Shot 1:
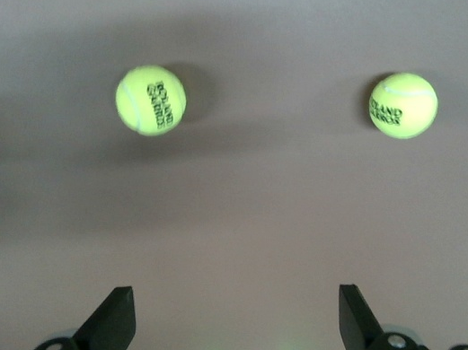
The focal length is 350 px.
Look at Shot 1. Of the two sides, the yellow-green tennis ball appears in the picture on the left.
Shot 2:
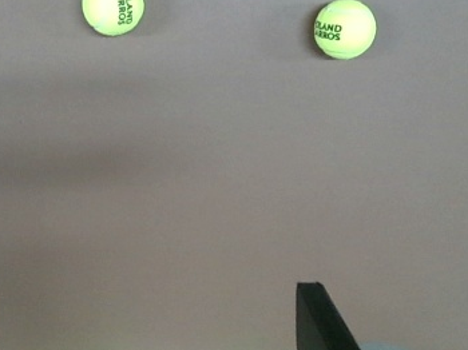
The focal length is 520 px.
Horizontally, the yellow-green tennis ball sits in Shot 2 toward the left.
